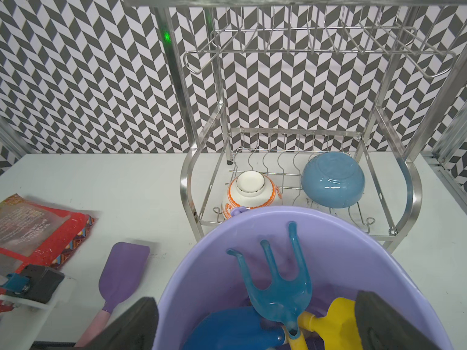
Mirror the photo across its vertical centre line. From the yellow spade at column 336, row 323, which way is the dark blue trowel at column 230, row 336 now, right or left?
right
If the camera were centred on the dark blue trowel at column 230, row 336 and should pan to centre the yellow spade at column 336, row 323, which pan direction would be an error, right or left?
left
